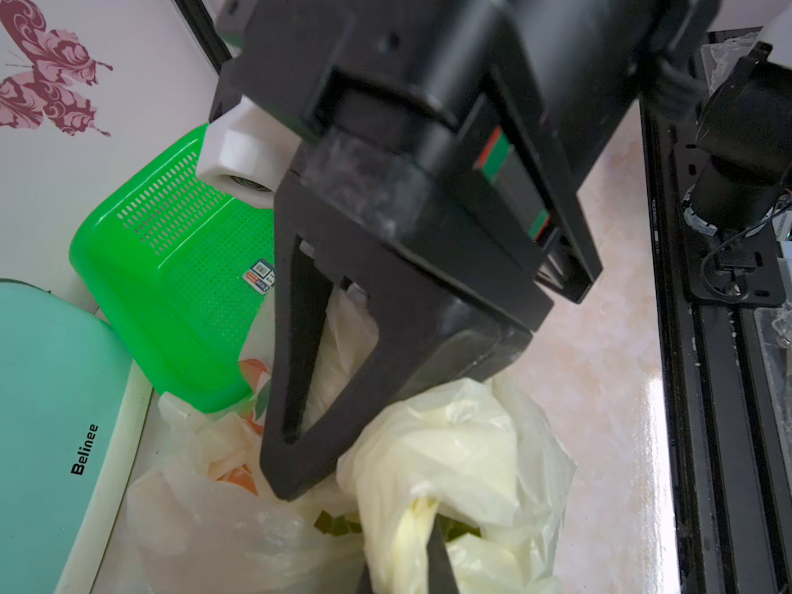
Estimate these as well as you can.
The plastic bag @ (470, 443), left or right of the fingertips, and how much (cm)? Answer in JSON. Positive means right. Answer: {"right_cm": 1.5}
